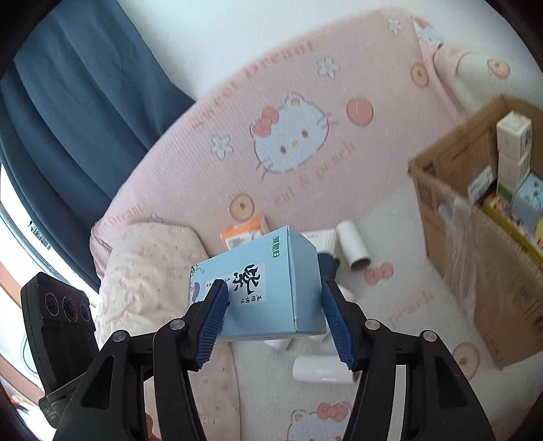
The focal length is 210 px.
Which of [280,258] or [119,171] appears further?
[119,171]

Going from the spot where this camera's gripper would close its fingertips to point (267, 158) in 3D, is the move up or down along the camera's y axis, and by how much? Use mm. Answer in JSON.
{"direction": "up", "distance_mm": 189}

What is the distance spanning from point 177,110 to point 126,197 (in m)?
0.299

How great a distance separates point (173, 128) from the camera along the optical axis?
445mm

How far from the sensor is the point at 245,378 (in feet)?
1.084

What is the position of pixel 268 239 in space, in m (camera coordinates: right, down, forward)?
(-0.001, 0.008, 0.134)

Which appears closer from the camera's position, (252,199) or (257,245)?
(257,245)

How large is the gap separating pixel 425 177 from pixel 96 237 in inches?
35.22

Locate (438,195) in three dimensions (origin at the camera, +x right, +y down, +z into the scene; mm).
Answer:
(160, -29, 150)

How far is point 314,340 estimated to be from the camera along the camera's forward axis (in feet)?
1.042

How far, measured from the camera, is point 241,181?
18.94 inches

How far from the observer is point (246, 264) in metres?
0.137

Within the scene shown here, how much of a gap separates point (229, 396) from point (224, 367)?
0.216 ft

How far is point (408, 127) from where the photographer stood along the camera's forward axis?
36.5 centimetres

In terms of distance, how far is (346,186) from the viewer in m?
0.442

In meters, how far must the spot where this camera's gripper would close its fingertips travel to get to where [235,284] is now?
0.025

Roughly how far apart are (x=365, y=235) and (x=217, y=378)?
0.418 metres

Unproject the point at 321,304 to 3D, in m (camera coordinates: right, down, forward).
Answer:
(0.032, 0.048, 0.121)

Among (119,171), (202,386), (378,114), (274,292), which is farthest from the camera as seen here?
(119,171)

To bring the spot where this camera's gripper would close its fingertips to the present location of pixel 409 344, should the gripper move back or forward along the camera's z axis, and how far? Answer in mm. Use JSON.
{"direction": "back", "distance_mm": 64}

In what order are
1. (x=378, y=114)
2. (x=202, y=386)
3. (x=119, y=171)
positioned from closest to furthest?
(x=202, y=386) < (x=378, y=114) < (x=119, y=171)

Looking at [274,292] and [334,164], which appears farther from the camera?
[334,164]

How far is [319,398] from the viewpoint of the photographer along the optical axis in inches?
9.21

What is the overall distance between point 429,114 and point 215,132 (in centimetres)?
52.0

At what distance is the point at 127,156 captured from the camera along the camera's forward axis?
1.716 feet

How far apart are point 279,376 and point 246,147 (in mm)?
473

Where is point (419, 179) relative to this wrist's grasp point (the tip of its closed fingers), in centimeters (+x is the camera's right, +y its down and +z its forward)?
(15.5, -8.5, 4.4)
